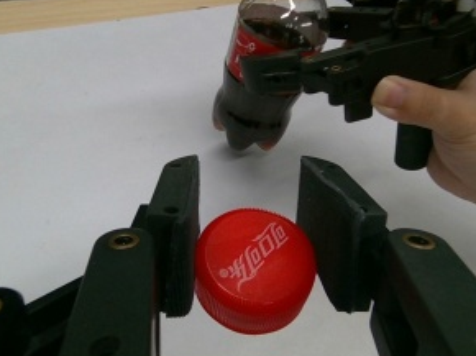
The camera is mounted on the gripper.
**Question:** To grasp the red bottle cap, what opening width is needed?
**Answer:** 1.2 inches.

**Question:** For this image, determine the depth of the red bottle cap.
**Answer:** 3.6 inches.

